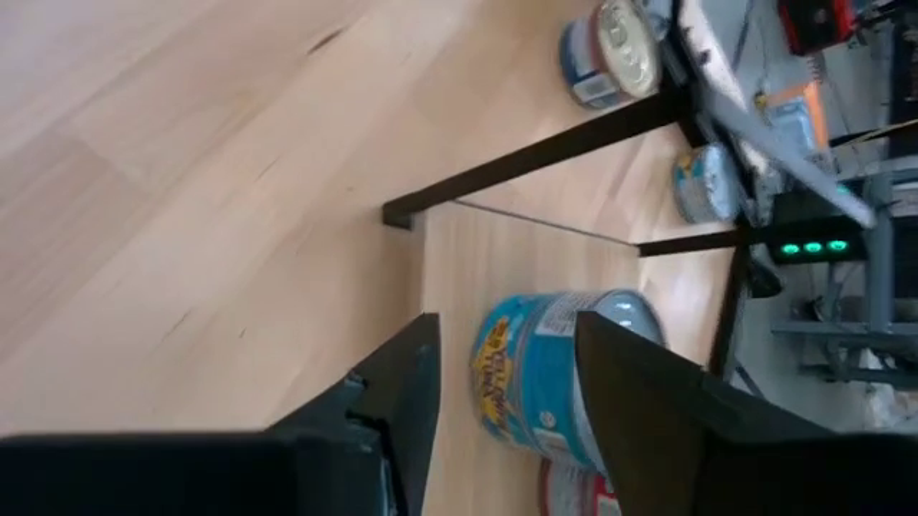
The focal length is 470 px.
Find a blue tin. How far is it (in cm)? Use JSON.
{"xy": [552, 376], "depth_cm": 19.8}
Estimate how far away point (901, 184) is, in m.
2.947
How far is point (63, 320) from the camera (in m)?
0.174
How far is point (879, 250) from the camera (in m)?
2.730
